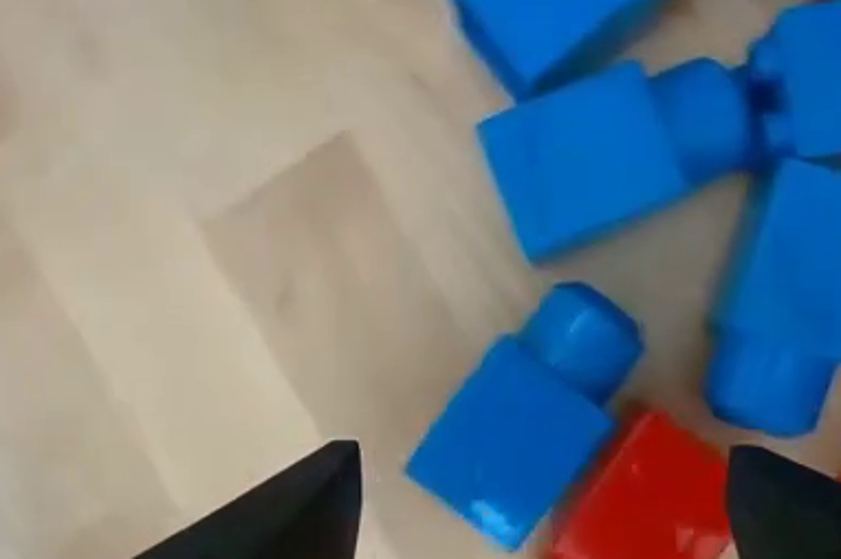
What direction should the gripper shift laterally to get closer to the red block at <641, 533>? right
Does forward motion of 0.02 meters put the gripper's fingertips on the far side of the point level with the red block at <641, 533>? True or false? false
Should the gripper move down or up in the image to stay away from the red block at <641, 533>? up
